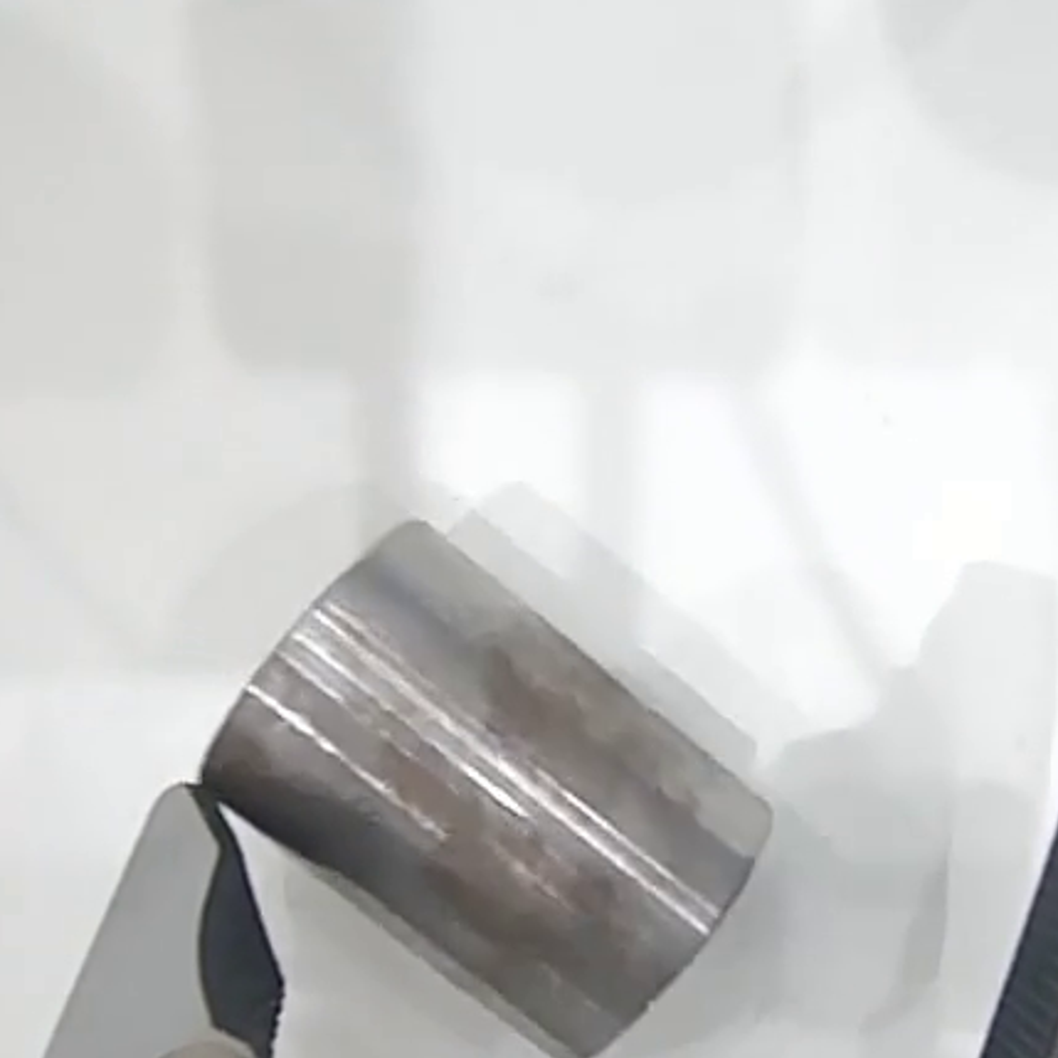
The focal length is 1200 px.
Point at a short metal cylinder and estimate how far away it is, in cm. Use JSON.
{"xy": [422, 741], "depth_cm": 11.1}
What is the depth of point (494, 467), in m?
0.14
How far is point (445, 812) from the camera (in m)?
0.11
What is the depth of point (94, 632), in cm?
14.8
